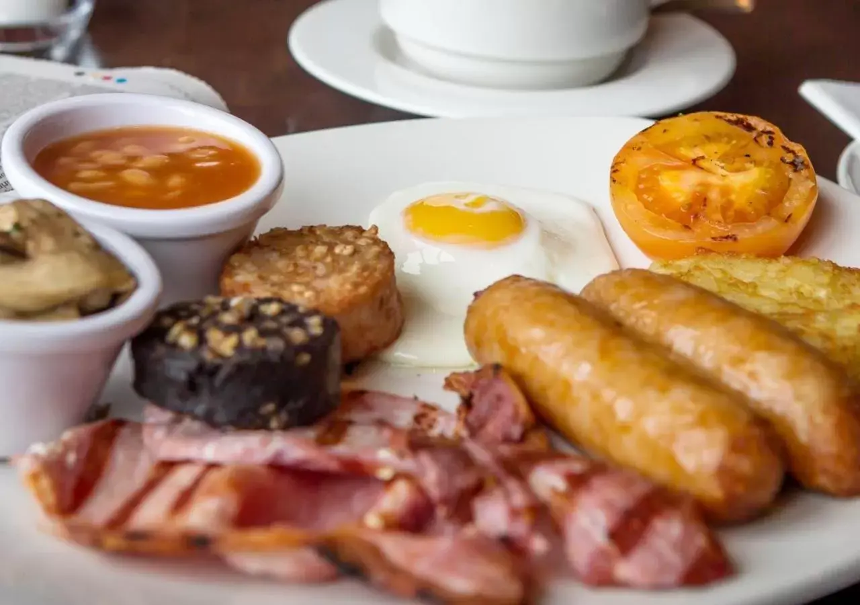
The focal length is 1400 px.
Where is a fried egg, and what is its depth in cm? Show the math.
Pixel: (479, 257)
Endpoints: (398, 288), (592, 210)
Span in the image = √((592 - 398)² + (288 - 210)²) = 209 px
Physical span ≈ 6.8 cm
Depth = focal length · physical span / span in the image = 1400 · 6.8 / 209 = 45.6 cm
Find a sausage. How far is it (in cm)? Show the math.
Pixel: (625, 396)
Endpoints: (476, 298), (775, 495)
Span in the image = √((775 - 476)² + (495 - 298)²) = 358 px
Physical span ≈ 9.0 cm
Depth = focal length · physical span / span in the image = 1400 · 9.0 / 358 = 35.2 cm
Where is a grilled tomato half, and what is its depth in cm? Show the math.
Pixel: (713, 186)
Endpoints: (610, 186), (816, 187)
Span in the image = √((816 - 610)² + (187 - 186)²) = 206 px
Physical span ≈ 6.8 cm
Depth = focal length · physical span / span in the image = 1400 · 6.8 / 206 = 46.2 cm
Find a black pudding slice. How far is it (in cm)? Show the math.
Pixel: (240, 362)
Endpoints: (132, 353), (340, 369)
Span in the image = √((340 - 132)² + (369 - 353)²) = 209 px
Physical span ≈ 5.2 cm
Depth = focal length · physical span / span in the image = 1400 · 5.2 / 209 = 34.8 cm
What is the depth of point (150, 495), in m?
0.33
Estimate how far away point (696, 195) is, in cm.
45.7
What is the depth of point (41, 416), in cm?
35.2
